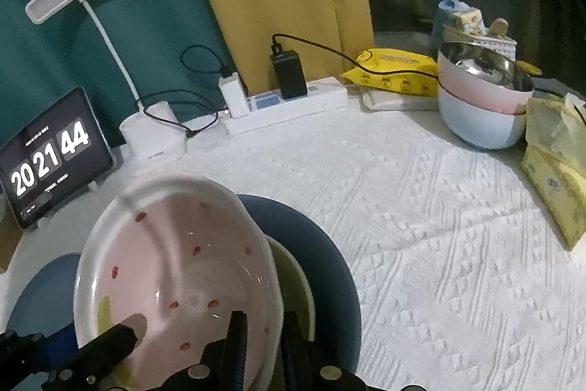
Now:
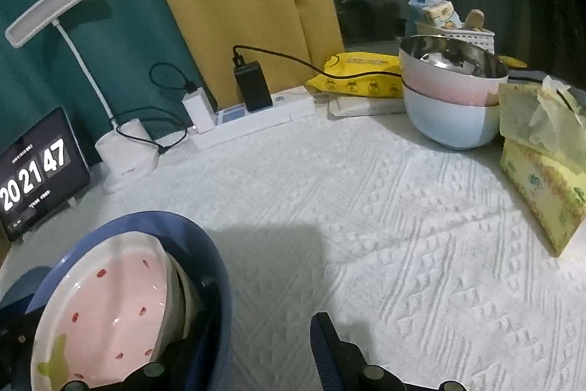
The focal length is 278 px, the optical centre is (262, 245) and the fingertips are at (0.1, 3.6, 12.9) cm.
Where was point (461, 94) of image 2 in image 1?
[494, 102]
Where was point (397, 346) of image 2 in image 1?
[451, 321]
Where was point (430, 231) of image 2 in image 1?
[468, 223]
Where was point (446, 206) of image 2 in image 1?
[479, 201]
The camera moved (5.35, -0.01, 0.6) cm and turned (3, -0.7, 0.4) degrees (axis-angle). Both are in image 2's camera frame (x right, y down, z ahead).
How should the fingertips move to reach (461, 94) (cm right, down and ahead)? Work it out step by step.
Same point in image 1: (494, 102)
Lens distortion: too large to triangulate
Depth by eye ≈ 16.3 cm
Right of the camera ≈ 16.9 cm
Down from the camera ≈ -12.8 cm
Offset = (right, down, depth) - fingertips = (16.9, -12.8, 16.3) - (0.1, 3.6, 12.9) = (16.8, -16.4, 3.4) cm
Would closing now pinch that exact spot? no
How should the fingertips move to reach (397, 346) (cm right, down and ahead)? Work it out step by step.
Same point in image 1: (451, 321)
Lens distortion: too large to triangulate
Depth by eye ≈ 14.6 cm
Right of the camera ≈ 8.2 cm
Down from the camera ≈ 6.1 cm
Offset = (right, down, depth) - fingertips = (8.2, 6.1, 14.6) - (0.1, 3.6, 12.9) = (8.1, 2.5, 1.7) cm
Would closing now pinch that exact spot? no
